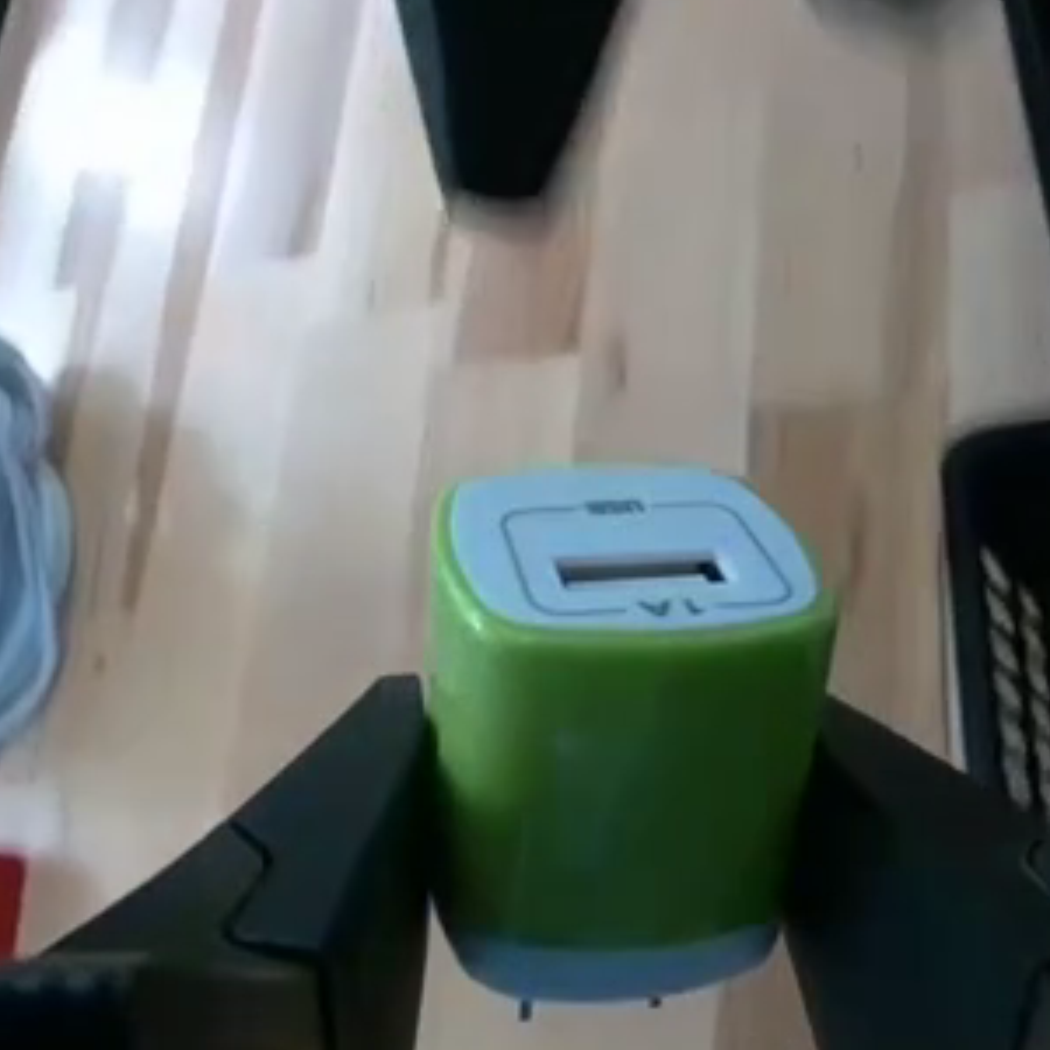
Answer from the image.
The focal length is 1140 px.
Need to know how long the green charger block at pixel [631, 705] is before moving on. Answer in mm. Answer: About 45 mm.
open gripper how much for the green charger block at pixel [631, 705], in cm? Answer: Around 3.0 cm, I'd say.
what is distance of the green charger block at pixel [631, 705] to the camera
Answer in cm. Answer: 8.2 cm or so.
